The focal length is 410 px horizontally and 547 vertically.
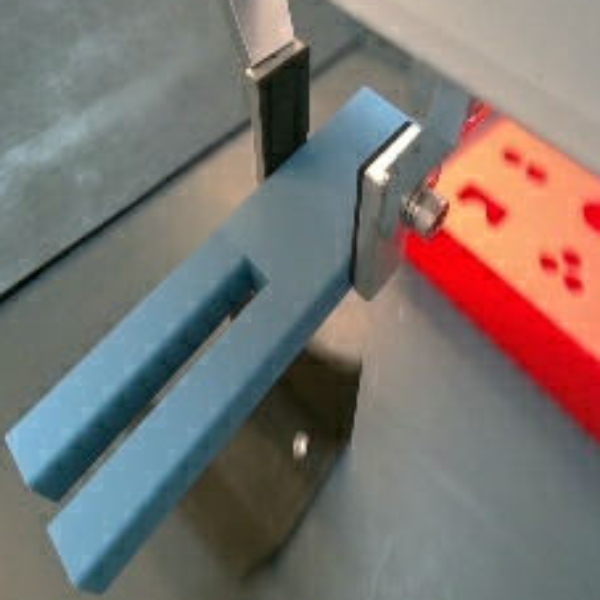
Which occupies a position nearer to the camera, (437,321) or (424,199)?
(424,199)

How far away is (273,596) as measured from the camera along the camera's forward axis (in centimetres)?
24.9

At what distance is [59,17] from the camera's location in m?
0.402

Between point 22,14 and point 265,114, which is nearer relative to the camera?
point 265,114

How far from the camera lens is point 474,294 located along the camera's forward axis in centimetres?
33.7

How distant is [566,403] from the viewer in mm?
304

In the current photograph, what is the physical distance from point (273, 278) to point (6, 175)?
353mm

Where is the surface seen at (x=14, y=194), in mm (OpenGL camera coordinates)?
(-256, 71, -371)

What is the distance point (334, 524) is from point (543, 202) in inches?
10.63

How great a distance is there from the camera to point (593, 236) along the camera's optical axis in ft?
1.084

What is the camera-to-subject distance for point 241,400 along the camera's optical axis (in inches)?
4.86

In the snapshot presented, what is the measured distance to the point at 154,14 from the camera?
0.451 meters

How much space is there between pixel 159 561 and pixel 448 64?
268 mm

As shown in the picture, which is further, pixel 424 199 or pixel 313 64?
pixel 313 64

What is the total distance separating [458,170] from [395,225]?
28.5 cm

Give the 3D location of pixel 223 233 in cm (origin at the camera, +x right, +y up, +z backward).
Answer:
(-2.7, 1.7, -14.4)

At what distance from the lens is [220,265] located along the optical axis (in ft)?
0.454

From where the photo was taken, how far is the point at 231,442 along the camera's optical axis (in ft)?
0.955

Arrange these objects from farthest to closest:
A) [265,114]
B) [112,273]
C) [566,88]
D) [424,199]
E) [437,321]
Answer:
[112,273] > [437,321] > [265,114] > [424,199] > [566,88]

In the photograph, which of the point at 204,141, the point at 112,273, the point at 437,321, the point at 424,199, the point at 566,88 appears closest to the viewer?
the point at 566,88

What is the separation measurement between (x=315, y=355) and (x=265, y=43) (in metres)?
0.157

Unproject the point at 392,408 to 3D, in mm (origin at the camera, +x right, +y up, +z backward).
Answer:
(70, -62, -311)

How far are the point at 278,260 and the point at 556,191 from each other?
1.074 feet
